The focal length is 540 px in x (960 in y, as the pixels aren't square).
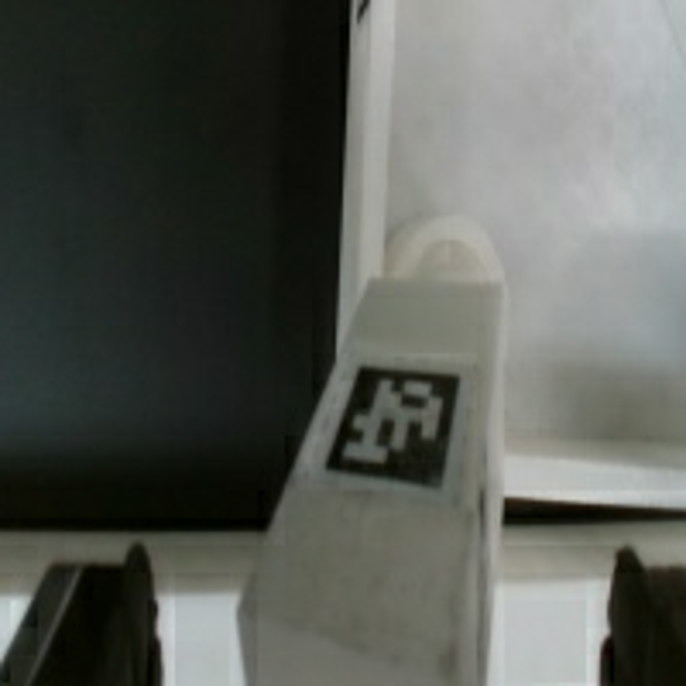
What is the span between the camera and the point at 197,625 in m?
0.14

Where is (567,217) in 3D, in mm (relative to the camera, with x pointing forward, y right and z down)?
(174, 72, -23)

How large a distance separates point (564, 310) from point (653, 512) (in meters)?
0.04

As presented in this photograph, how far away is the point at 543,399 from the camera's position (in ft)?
0.58

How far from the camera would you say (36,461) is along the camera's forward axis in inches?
6.18

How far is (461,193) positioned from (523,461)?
5.1 centimetres

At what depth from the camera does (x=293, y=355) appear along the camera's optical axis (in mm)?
166

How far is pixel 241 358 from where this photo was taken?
6.44 inches

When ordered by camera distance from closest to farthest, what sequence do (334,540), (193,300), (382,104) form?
(334,540) → (382,104) → (193,300)

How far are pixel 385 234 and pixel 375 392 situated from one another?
69 mm

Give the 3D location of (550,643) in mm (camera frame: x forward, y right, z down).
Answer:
(150, 57, 46)

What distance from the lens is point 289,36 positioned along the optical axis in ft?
0.53

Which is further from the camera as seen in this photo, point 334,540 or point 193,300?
point 193,300

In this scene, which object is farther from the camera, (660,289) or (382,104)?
(660,289)

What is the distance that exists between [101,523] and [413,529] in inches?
4.51

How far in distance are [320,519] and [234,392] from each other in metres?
0.09

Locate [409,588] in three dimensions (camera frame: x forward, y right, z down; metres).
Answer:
(0.075, 0.009, 0.019)

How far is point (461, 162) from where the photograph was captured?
0.17 meters

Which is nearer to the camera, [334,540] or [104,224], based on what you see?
[334,540]

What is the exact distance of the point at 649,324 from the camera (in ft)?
0.59

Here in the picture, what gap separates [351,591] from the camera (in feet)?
0.25

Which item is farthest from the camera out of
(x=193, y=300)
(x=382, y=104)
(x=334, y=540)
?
(x=193, y=300)

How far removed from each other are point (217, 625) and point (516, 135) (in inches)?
4.72
